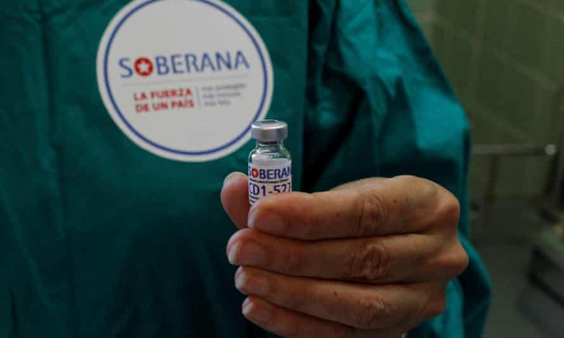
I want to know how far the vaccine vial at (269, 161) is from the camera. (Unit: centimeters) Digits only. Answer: 37.0
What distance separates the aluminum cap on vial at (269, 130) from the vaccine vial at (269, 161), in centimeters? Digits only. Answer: 1.2
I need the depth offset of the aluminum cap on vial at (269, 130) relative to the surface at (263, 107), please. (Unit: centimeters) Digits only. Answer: -8.5
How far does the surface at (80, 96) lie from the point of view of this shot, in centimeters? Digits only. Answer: 42.6
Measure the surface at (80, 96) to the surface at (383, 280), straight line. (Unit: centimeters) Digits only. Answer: 14.9
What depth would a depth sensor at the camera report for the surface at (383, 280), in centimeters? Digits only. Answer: 40.2
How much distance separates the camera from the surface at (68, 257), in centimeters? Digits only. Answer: 42.7
